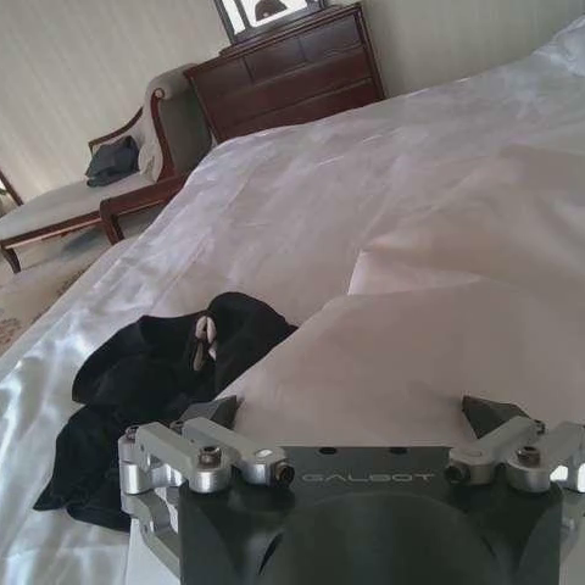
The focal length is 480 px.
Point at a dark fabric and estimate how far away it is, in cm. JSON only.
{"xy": [116, 161], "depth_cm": 329.3}
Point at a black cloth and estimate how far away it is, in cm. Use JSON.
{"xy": [140, 378], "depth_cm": 52.3}
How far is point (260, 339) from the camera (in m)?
0.534
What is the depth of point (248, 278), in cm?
77.1
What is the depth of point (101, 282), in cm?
100.1
